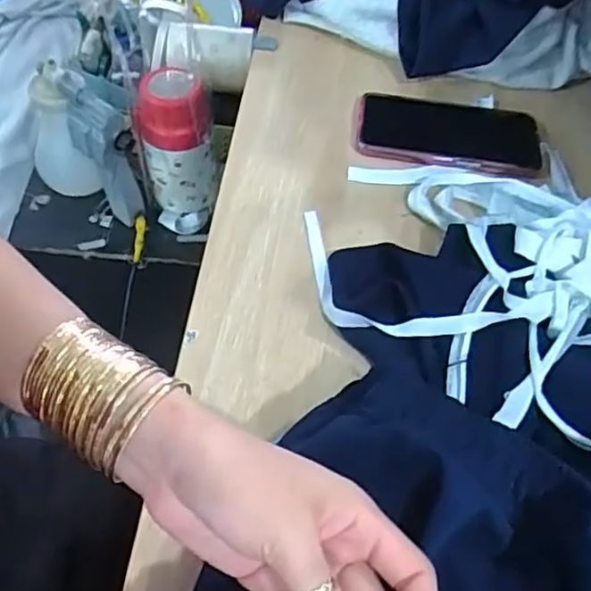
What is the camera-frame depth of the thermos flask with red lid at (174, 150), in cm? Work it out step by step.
Opposite edges: (166, 66), (186, 234)
True size parallel to the image plane ≈ 24.0 cm
Apparent size = sqrt((186 - 166)^2 + (234 - 66)^2) = 169 px
Focal length ≈ 630 px
Depth = focal length * true size / apparent size = 630 * 24.0 / 169 = 89.5 cm
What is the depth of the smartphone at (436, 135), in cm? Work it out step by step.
Opposite edges: (355, 123), (541, 150)
True size parallel to the image plane ≈ 16.9 cm
Apparent size = sqrt((541 - 355)^2 + (150 - 123)^2) = 188 px
Depth = focal length * true size / apparent size = 630 * 16.9 / 188 = 56.6 cm
